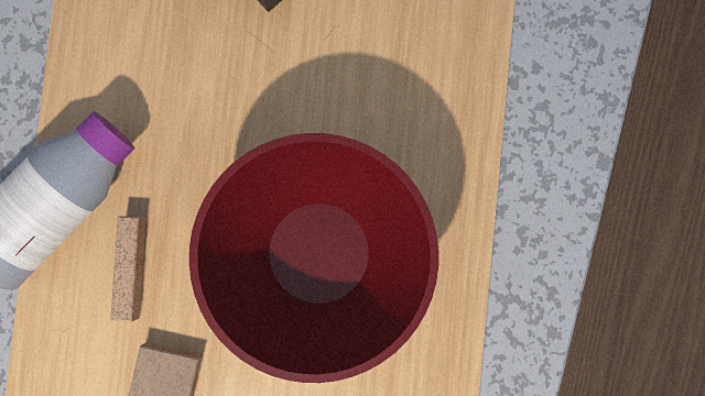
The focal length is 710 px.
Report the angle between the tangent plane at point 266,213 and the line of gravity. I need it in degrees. around 34 deg
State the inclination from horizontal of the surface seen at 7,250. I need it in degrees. around 29 deg
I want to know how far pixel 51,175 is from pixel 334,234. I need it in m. around 0.16m
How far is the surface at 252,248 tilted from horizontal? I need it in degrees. around 56 deg
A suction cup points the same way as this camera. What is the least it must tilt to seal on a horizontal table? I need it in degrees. around 3 deg
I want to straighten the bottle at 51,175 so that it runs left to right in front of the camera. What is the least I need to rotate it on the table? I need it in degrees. around 46 deg
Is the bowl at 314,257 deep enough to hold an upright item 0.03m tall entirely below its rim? yes
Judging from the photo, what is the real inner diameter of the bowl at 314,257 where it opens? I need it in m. around 0.12m
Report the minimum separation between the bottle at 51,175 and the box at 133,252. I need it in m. around 0.01m
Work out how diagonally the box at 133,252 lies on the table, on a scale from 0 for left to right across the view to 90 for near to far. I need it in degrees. around 87 deg
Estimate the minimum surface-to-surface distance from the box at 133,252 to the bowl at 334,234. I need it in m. around 0.05m
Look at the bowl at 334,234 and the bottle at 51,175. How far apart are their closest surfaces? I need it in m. around 0.06m
